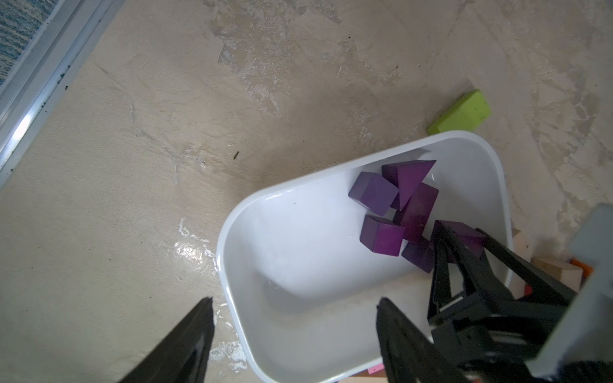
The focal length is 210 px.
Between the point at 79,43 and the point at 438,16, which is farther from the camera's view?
the point at 438,16

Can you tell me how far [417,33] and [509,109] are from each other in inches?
5.31

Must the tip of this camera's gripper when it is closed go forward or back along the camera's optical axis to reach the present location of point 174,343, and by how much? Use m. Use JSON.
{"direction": "back", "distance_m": 0.027}

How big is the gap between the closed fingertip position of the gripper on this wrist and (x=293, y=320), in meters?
0.158

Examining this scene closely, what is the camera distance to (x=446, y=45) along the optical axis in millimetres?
226

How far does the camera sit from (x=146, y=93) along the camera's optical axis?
198mm

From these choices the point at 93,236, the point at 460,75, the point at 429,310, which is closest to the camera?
the point at 429,310

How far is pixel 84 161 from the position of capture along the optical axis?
198mm

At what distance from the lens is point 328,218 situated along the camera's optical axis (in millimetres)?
228

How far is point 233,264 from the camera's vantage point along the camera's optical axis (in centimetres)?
17.7

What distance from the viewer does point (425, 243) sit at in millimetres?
225

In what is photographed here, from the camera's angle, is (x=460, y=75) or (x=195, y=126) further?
(x=460, y=75)

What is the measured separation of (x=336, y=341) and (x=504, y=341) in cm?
12.3

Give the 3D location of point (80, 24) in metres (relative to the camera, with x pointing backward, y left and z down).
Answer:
(-0.197, 0.198, -0.140)

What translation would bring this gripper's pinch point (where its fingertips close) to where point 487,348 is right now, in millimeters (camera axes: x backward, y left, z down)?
(-31, -113, 39)

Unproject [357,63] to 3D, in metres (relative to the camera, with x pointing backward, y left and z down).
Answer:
(-0.218, -0.063, -0.117)

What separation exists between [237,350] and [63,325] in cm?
17.1

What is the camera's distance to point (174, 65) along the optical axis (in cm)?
19.9

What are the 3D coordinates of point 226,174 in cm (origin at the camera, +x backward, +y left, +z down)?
(-21.3, 6.9, -1.1)

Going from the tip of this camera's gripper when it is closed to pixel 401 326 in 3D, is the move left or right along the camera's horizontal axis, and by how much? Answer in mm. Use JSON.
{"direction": "right", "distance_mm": 37}

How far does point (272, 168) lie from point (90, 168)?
168 millimetres

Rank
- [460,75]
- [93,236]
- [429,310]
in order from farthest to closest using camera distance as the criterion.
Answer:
[460,75], [93,236], [429,310]

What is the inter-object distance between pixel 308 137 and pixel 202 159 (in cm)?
10.6

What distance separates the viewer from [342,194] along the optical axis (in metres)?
0.227

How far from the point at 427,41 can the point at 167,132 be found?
0.909 ft

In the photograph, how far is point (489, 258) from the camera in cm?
19.7

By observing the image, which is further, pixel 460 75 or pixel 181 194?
pixel 460 75
